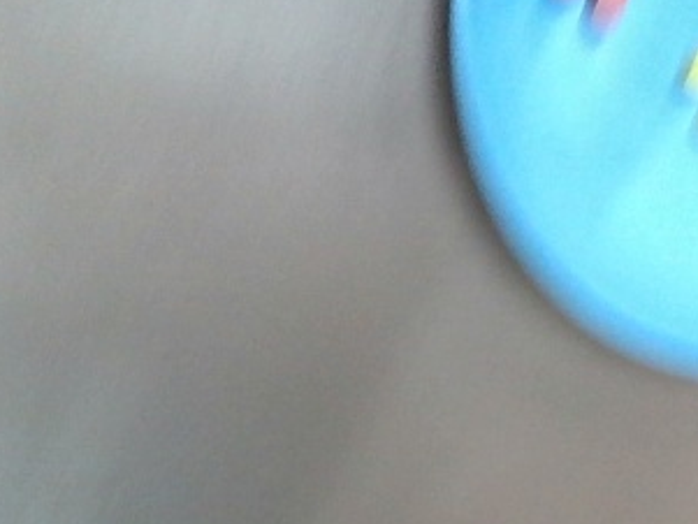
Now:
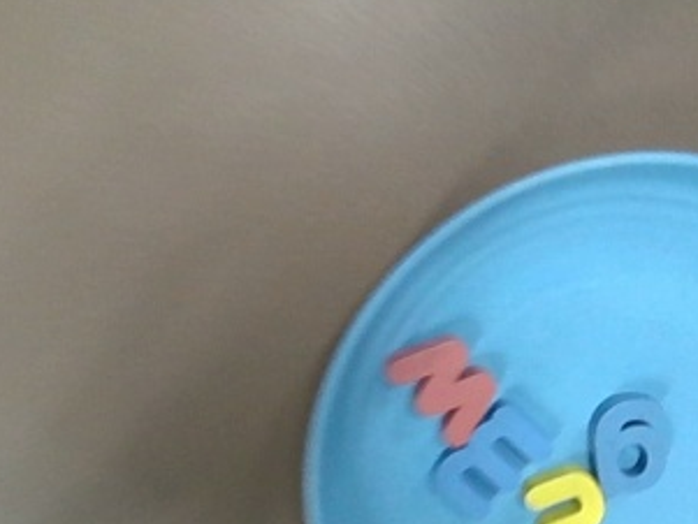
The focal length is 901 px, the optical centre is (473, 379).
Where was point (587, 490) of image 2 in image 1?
out of view
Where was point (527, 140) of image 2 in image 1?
out of view
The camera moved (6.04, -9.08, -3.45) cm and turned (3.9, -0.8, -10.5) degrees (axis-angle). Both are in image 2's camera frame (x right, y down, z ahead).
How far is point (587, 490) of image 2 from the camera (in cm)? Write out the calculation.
Match in image 1: out of view, so can't triangulate
Estimated depth ≈ 29.4 cm
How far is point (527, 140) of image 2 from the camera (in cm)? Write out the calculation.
Match in image 1: out of view, so can't triangulate
Estimated depth ≈ 26.7 cm
